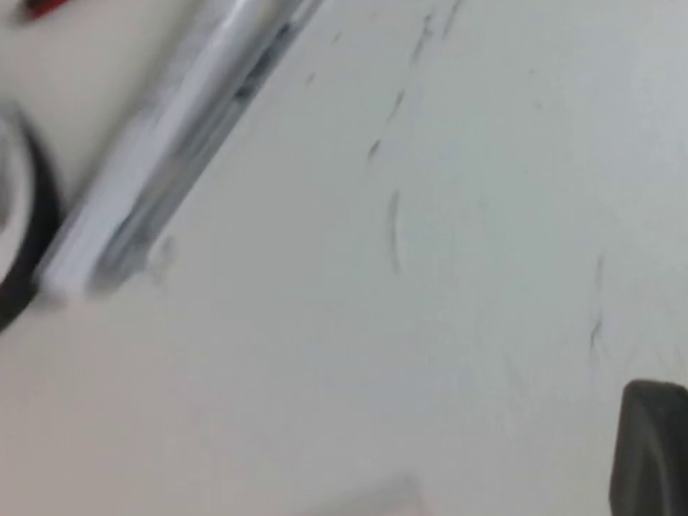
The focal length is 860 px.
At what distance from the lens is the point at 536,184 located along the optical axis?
0.26m

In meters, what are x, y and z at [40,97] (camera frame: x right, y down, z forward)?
(-0.090, -0.048, 0.259)

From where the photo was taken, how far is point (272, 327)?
0.824 ft

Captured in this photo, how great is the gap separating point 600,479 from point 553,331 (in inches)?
1.72

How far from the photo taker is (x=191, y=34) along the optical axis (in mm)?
258

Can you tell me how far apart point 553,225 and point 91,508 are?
0.511ft

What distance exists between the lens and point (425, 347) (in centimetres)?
25.0

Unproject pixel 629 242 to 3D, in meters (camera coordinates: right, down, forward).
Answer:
(0.084, -0.005, 0.255)

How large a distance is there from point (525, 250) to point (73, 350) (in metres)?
0.14

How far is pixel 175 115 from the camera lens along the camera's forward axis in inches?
10.07

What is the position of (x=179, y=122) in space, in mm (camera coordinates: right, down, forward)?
(-48, -40, 256)

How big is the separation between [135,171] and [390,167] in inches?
2.93

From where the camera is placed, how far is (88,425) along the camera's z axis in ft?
0.81

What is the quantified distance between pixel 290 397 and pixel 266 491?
2.7 centimetres

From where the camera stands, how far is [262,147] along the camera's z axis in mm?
258

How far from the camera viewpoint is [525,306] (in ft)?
0.83

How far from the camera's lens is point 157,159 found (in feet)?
0.83
